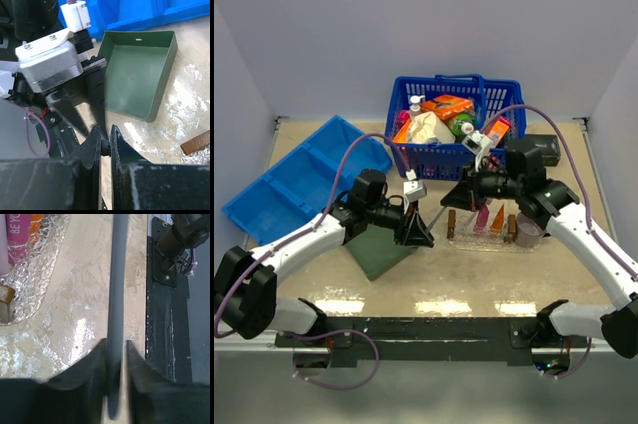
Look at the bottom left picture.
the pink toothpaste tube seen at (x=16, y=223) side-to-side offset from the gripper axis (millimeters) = left by 113
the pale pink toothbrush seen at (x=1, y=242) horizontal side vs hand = left
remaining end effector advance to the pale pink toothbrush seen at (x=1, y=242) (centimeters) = 11.8
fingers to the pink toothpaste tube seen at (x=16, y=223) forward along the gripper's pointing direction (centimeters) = 13.2
